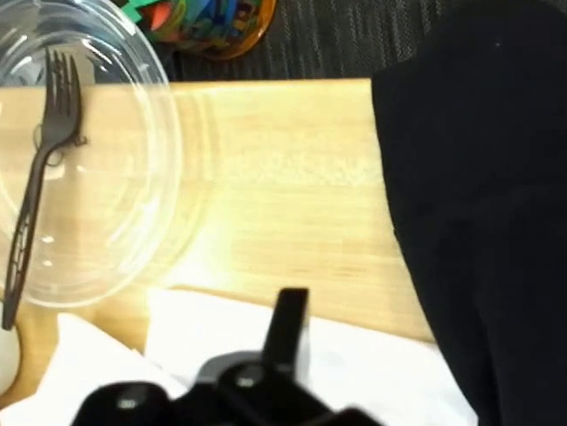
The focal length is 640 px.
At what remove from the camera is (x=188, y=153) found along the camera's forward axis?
37.2cm

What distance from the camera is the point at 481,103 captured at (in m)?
0.286

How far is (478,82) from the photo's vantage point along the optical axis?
0.288m

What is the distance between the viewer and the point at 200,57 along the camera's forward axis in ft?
4.948

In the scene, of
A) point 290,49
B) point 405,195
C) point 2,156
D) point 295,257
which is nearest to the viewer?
point 405,195

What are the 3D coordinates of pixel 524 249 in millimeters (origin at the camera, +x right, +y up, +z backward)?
(102, -15, -259)

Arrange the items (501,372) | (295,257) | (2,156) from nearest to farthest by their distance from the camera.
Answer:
(501,372), (295,257), (2,156)

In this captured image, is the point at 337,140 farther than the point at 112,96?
No

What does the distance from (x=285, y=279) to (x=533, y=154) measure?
0.482ft

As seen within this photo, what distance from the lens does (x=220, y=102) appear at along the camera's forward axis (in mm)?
360

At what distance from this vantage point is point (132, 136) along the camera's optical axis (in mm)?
386

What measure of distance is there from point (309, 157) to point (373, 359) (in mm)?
110

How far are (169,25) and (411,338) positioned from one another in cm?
113.1

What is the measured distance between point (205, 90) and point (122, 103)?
0.055 m

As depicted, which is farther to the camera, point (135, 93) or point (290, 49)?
point (290, 49)

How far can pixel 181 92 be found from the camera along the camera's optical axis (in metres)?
0.372

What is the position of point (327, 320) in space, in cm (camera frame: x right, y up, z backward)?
(2.3, -5.7, -33.3)

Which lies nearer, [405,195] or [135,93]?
[405,195]

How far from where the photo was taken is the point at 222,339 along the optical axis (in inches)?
14.11

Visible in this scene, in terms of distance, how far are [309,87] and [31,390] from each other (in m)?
0.264

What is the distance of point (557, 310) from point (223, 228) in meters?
0.188

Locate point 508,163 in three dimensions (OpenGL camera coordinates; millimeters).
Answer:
(100, 22, -274)

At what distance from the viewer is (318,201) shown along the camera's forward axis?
1.098 feet
